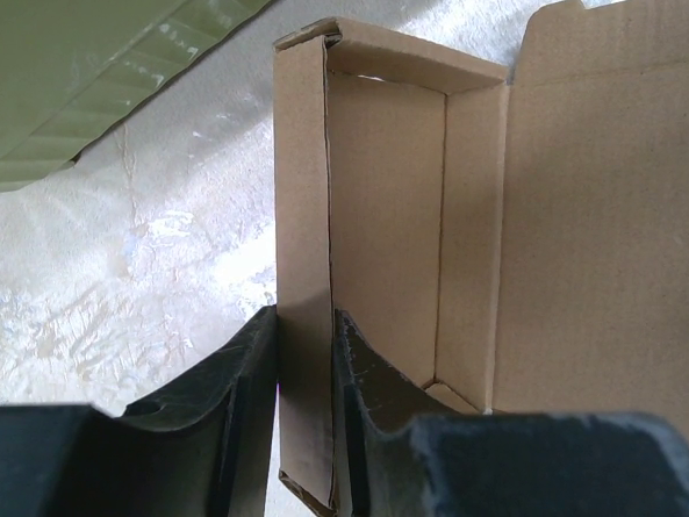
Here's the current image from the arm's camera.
Is the box at (500, 228) less than 12 cm from the gripper's fingertips? Answer: yes
